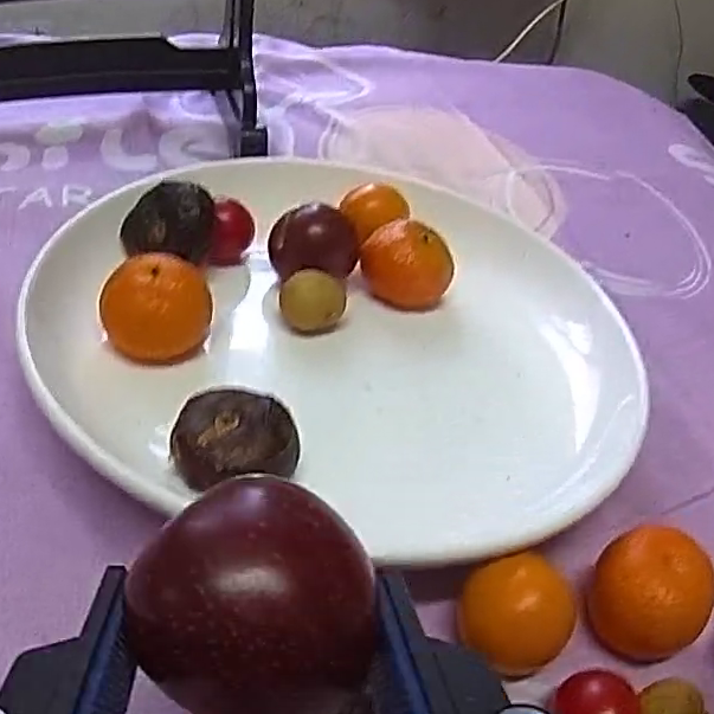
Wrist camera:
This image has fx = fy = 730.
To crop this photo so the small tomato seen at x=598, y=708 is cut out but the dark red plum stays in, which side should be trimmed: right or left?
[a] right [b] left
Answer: [a] right
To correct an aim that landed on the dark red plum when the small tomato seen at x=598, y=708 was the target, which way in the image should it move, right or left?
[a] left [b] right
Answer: [b] right
